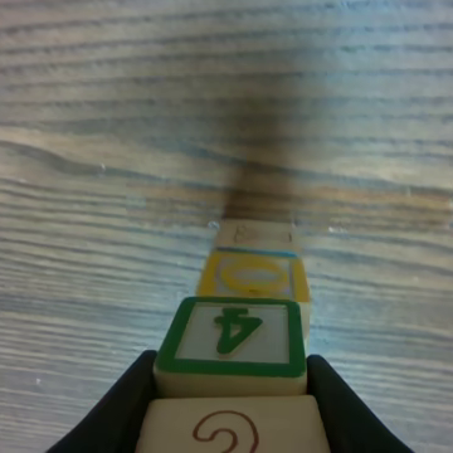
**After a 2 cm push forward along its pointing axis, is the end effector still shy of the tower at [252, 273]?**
yes

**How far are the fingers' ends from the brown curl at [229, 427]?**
2.5 cm

